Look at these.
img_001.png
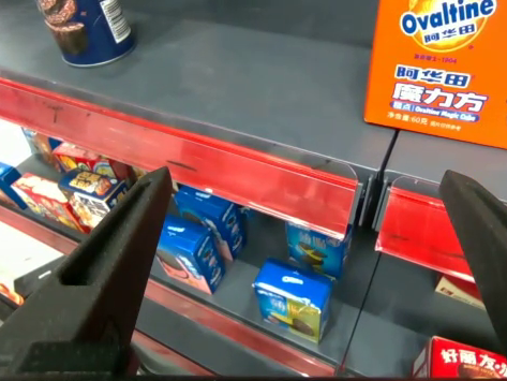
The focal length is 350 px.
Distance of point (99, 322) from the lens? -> It's roughly 7.6 cm from the lens.
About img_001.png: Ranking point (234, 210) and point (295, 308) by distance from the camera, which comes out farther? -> Point (234, 210), by depth.
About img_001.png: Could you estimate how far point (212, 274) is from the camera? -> 58.0 cm from the camera.
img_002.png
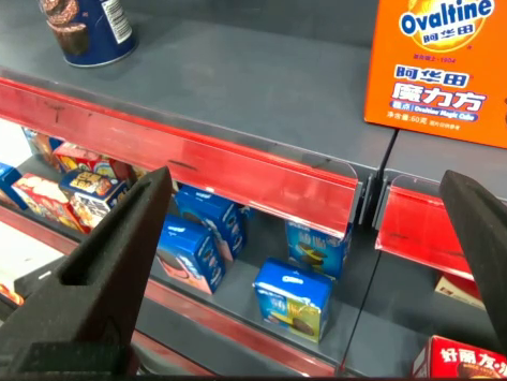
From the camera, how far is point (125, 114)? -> 28.6 cm.
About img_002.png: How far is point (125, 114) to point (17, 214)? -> Straight line: 66.2 cm.
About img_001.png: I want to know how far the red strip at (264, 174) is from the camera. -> It's roughly 23.6 cm from the lens.
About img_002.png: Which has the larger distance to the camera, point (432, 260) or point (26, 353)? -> The farther one is point (432, 260).
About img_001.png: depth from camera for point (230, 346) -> 63.8 cm.
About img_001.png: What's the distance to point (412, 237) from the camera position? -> The depth is 19.6 cm.
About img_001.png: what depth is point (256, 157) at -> 23.3 cm from the camera.
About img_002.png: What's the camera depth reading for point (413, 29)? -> Around 17.7 cm.
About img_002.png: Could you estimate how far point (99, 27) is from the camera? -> Maybe 30.7 cm.
